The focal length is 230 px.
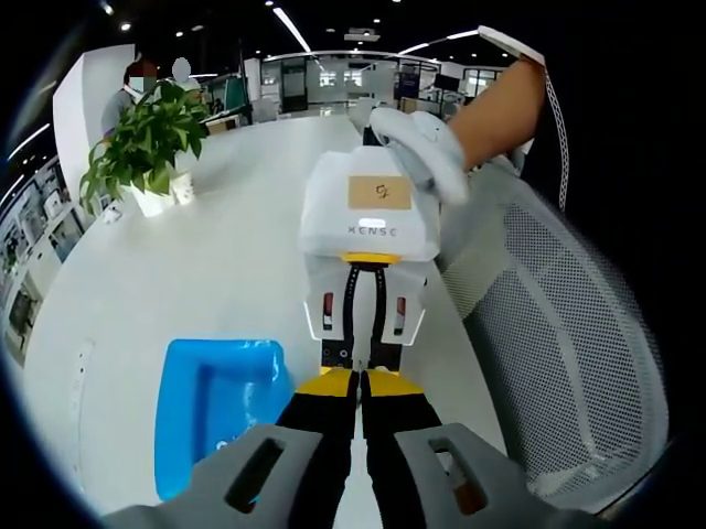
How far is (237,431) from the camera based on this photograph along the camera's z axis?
0.154m

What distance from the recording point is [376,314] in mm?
156

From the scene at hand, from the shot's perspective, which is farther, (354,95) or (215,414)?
(354,95)

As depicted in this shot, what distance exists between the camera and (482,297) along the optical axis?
0.905 feet

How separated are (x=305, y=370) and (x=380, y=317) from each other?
0.110 meters

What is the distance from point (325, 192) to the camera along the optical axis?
0.318ft

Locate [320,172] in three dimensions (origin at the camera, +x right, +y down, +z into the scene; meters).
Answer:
(-0.018, -0.045, 0.106)

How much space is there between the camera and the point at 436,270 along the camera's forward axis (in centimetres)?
31.2

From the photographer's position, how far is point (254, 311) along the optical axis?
0.258 m

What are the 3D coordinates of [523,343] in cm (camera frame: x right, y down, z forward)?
(18.6, 8.6, 20.1)

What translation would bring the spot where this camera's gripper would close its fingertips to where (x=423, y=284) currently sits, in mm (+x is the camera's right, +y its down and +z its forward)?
(42, -46, 38)

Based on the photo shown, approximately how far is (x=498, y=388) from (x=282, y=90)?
237.61 inches

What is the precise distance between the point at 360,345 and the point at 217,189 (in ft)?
1.787

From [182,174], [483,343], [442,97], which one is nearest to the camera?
[483,343]

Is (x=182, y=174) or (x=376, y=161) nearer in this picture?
(x=376, y=161)

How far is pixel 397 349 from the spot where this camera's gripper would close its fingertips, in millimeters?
47

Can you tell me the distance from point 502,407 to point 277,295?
303mm

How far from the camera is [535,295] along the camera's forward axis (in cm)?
20.4

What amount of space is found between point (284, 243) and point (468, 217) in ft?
0.915

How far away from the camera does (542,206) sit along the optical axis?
19.9 centimetres

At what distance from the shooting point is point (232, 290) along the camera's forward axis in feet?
0.915

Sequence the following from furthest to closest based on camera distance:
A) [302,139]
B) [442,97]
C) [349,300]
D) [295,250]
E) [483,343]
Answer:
[442,97] > [302,139] > [295,250] > [483,343] > [349,300]

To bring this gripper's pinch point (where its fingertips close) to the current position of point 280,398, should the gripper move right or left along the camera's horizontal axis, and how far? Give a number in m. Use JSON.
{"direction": "left", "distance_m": 0.064}

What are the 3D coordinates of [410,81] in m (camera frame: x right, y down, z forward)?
(1.176, -4.017, 3.772)

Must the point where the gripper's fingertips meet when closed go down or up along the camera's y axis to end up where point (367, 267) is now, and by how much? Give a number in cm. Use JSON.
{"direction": "up", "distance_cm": 5.8}

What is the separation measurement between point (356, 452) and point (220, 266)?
1.002ft

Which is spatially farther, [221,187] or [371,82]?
[371,82]
